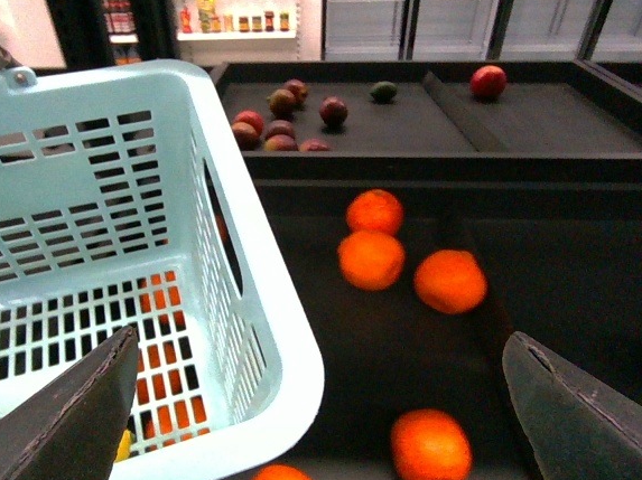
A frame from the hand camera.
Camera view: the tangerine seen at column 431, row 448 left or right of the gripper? Right
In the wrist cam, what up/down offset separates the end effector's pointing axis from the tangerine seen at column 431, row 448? 31.5 centimetres down
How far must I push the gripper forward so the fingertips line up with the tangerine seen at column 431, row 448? 19.8 centimetres
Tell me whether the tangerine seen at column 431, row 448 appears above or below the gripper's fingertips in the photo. Below
